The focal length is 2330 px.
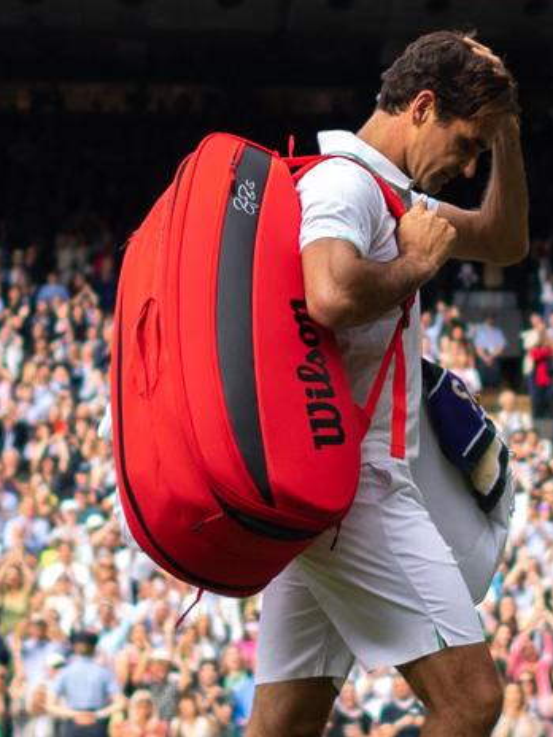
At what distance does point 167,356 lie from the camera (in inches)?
187

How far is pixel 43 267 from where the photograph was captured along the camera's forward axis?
3119 cm

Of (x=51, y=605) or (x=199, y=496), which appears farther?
(x=51, y=605)

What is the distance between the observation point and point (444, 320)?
27.2 meters

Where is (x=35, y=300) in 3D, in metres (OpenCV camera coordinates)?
(-3.04, -0.85, 29.60)

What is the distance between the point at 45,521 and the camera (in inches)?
887

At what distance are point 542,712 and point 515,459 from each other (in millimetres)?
4419

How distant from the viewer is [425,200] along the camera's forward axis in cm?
531

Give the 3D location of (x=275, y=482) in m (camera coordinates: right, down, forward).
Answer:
(0.00, 0.22, 4.59)

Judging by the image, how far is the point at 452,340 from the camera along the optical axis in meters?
26.3

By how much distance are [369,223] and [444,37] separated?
53cm

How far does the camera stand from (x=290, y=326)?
4.78 meters

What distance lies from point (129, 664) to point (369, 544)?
14782 mm

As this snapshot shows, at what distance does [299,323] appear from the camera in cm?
480

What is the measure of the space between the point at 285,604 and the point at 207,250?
0.91m

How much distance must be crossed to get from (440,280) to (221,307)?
26.5m

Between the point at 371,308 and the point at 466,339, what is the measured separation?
72.9ft

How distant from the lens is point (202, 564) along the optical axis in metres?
4.74

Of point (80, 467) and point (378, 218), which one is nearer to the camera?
point (378, 218)

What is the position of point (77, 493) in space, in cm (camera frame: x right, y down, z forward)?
(-200, 125, 2346)

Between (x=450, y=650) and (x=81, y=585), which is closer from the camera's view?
(x=450, y=650)
